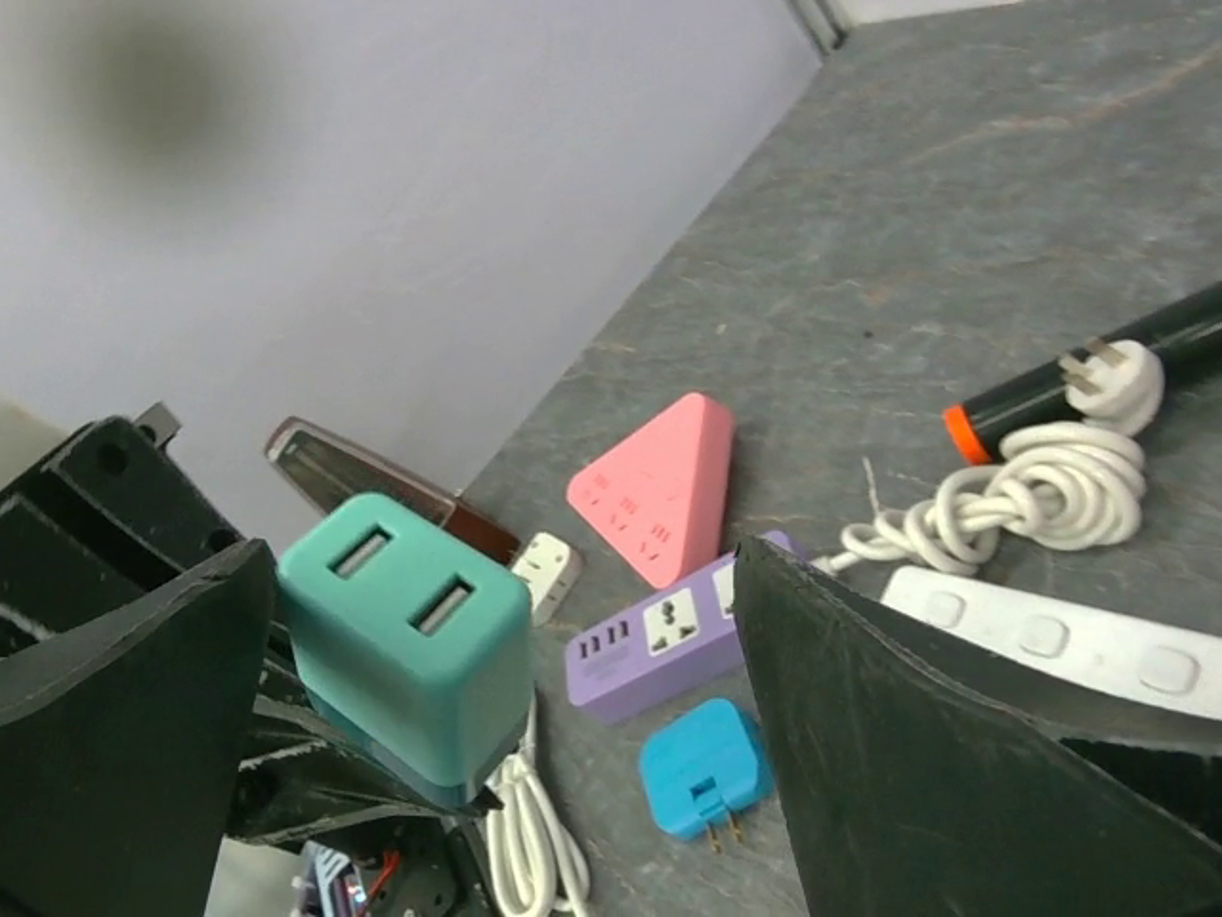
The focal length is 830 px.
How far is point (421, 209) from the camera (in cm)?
74.6
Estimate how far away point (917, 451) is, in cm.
45.8
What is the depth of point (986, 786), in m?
0.071
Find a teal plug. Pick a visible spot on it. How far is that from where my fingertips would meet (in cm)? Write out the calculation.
Where the fingertips would meet: at (503, 556), depth ≈ 14.9 cm
Teal plug: at (409, 610), depth ≈ 13.2 cm
Ahead = object depth - fingertip depth = 13.2 - 14.9 = -1.7 cm
Right of the fingertips ≈ -1.5 cm
Down from the fingertips ≈ 0.7 cm
Straight-line distance = √(ahead² + right² + down²) = √((-1.7)² + (-1.5)² + 0.7²) = 2.4 cm
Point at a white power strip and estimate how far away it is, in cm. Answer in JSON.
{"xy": [1169, 667], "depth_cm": 29.5}
